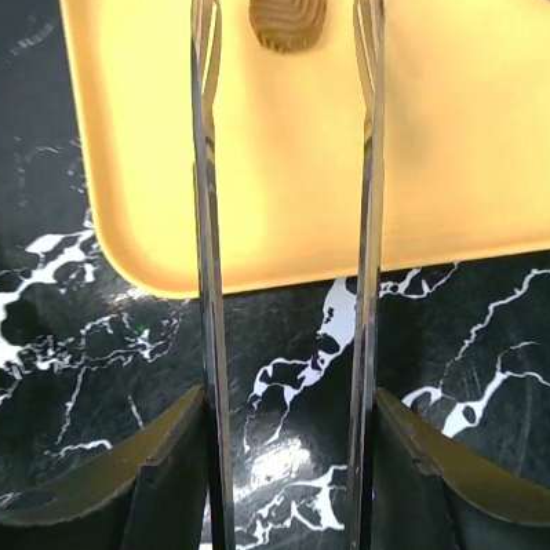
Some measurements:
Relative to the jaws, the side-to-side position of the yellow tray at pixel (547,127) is 9.6 cm right.
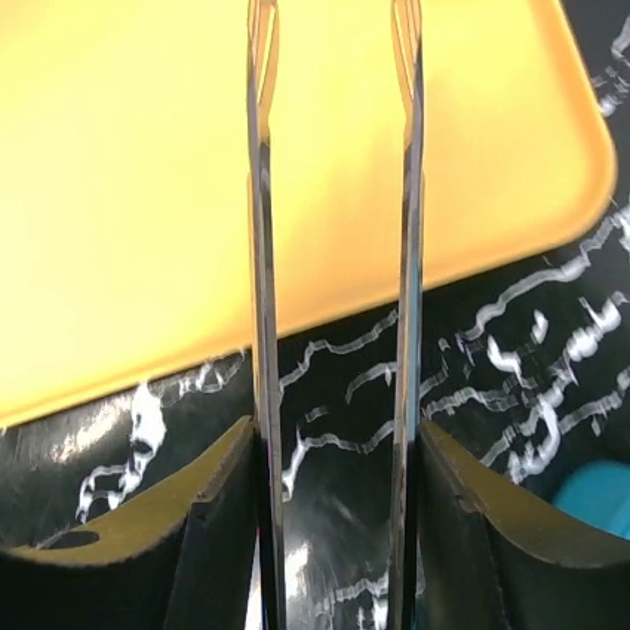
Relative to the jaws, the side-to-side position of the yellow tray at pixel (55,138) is 12.1 cm left.
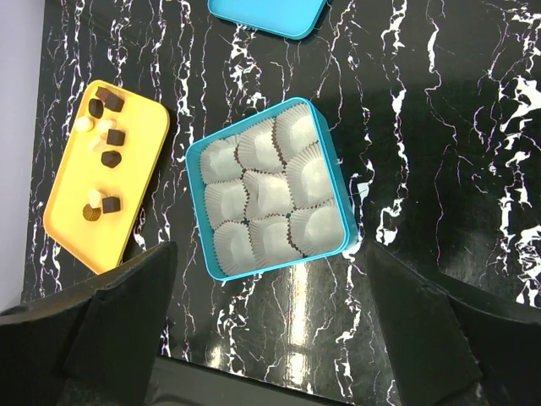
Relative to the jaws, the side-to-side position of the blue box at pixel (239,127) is 4.1 cm left.
